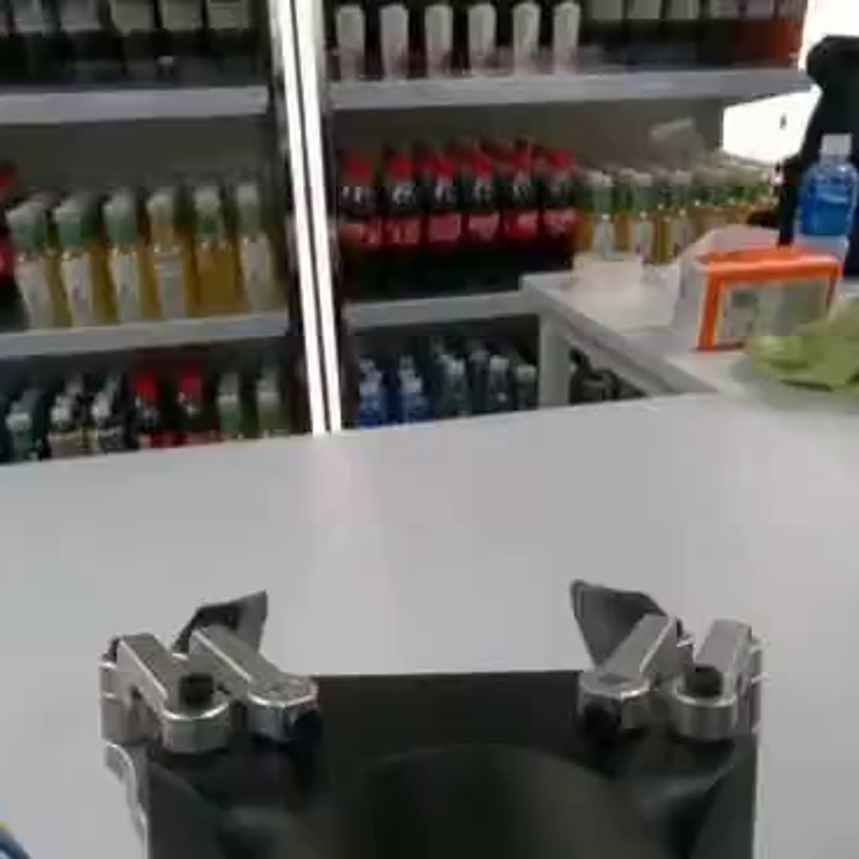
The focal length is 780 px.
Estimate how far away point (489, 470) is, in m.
0.558
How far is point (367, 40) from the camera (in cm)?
126.9
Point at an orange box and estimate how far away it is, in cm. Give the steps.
Position in the image: (757, 290)
Opposite edges: (681, 302), (832, 292)
Apparent size = sqrt((832 - 681)**2 + (302 - 292)**2) = 151 px
Physical size ~ 15.5 cm
Depth = focal length * physical size / apparent size = 780 * 15.5 / 151 = 80.1 cm
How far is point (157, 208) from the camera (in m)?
1.266
